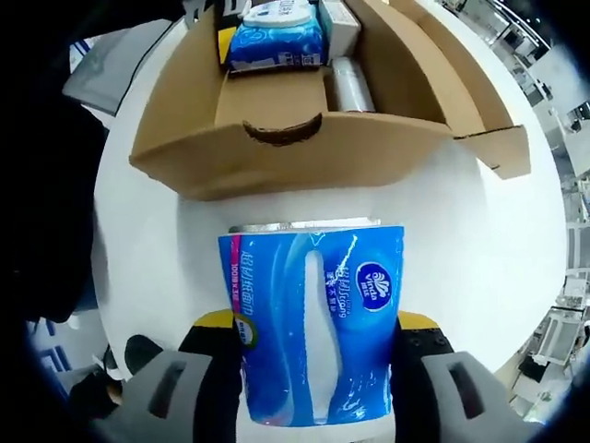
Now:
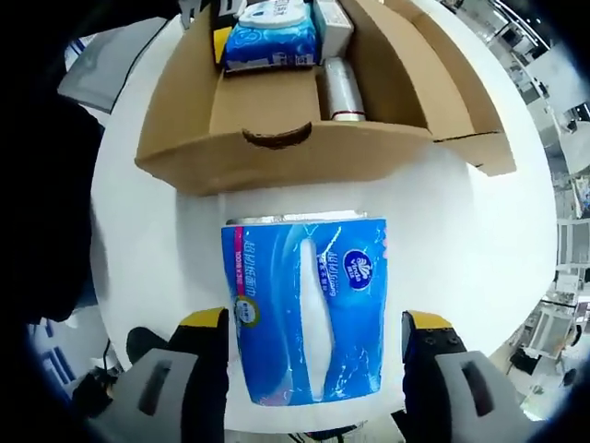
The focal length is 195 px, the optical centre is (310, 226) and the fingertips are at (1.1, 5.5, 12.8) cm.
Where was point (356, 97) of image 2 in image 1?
[366, 96]
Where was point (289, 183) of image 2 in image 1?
[297, 187]
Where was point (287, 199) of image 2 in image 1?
[294, 205]
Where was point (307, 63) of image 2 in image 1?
[314, 63]
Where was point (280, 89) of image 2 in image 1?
[287, 90]
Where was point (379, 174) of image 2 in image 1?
[391, 178]
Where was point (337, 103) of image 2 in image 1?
[346, 103]
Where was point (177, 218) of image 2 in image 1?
[179, 222]
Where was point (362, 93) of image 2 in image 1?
[372, 92]
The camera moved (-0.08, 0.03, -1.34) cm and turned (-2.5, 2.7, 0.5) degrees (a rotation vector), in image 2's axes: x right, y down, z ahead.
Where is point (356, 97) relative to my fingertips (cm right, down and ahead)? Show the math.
Same point in image 1: (366, 96)
Lens distortion: too large to triangulate
Estimated depth: about 13.5 cm
Right of the camera: about 3.9 cm
Down from the camera: about -10.8 cm
Offset = (right, down, depth) - fingertips = (3.9, -10.8, 13.5) - (1.1, 5.5, 12.8) = (2.8, -16.3, 0.7) cm
Is that point where the fingertips would close? no
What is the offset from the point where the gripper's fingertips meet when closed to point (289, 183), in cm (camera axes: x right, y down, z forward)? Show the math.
Same point in image 1: (297, 187)
Lens distortion: small
Corrected for the turn = (297, 187) rotated by (2.5, -2.7, -0.5) degrees = (287, 178)
Shift in y = 178 - 183 = -5 px, too small to triangulate
Estimated depth: about 14.4 cm
Right of the camera = (x - centre x) * depth / focal length = (289 - 310) * 14.4 / 195 = -1.6 cm
Down from the camera = (y - centre y) * depth / focal length = (183 - 226) * 14.4 / 195 = -3.2 cm
Offset = (right, down, depth) - fingertips = (-1.6, -3.2, 14.4) - (1.1, 5.5, 12.8) = (-2.7, -8.7, 1.6) cm
Is that point where the fingertips would close? no
